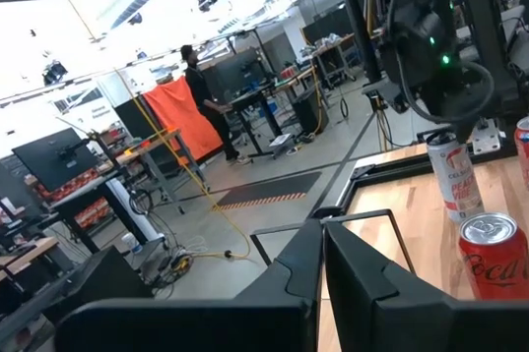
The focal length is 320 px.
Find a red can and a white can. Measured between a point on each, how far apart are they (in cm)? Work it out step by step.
Red can: pixel (493, 239), depth ~ 32.3 cm
White can: pixel (451, 161), depth ~ 49.4 cm
Offset across the image ~ 9.8 cm
Depth offset = 49.4 - 32.3 = 17.1 cm
Total distance = sqrt(offset across the image**2 + depth offset**2) = sqrt(9.8**2 + 17.1**2) = 19.7 cm
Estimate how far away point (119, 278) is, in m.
2.330
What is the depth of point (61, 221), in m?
2.909
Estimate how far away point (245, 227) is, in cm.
306.8
